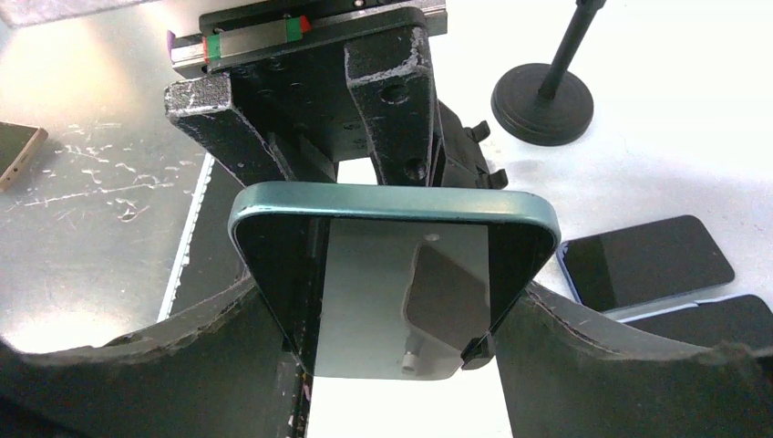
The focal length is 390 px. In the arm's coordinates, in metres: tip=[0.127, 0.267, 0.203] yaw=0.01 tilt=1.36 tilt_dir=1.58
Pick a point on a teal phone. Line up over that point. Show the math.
Teal phone: pixel (393, 268)
Going straight down, the gripper lands at: (391, 351)
Gap right in the image ≈ 0.002 m
Gap up in the image ≈ -0.020 m (measured parallel to the ground, though from here the point appears above the landing spot)
Image right, in the arm's axes = (cos(yaw), sin(yaw)) = (cos(0.01), sin(0.01)) = (1.000, 0.010)
Image up, in the arm's axes = (-sin(yaw), cos(yaw)) = (-0.010, 1.000)
Move = gap right × image right + gap up × image up = 0.002 × (1.000, 0.010) + (-0.020) × (-0.010, 1.000) = (0.002, -0.020) m
New position = tip + move = (0.127, 0.267) + (0.002, -0.020) = (0.129, 0.247) m
Distance to move = √(0.002² + (-0.020)²) = 0.02010 m
Lined up already (within 0.02 m)? 0.02010 ≥ 0.02, so no
